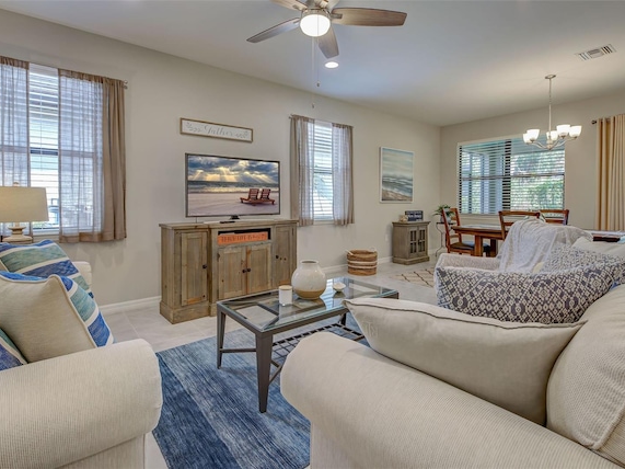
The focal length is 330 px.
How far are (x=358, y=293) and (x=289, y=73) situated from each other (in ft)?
9.60

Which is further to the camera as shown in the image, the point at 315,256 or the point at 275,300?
the point at 315,256

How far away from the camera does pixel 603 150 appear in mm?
4969

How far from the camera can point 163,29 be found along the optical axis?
298 cm

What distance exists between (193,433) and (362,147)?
4.82 metres

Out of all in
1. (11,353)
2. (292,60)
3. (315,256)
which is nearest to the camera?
(11,353)

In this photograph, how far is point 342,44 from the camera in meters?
3.30

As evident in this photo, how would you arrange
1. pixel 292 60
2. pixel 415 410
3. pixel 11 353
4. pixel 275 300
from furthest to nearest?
pixel 292 60 > pixel 275 300 > pixel 11 353 > pixel 415 410

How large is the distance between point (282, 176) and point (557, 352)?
398cm

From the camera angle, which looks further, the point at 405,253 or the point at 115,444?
the point at 405,253

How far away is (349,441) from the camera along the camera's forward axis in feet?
2.55

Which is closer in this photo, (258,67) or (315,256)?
(258,67)

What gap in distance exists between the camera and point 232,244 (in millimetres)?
3390

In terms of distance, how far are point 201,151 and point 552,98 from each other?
5178mm

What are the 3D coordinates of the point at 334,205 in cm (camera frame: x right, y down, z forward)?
(33, -45, 512)

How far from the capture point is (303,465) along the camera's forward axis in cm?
138

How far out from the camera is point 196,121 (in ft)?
12.1

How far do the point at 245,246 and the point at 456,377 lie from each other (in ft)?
9.54

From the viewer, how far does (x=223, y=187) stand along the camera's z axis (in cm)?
372

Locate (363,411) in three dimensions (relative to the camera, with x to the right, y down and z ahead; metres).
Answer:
(0.12, 0.40, 0.76)

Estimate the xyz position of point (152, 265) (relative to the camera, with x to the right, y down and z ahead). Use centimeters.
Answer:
(-170, 33, 349)

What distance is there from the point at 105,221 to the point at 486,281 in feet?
10.8

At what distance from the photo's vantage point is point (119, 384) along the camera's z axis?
83cm
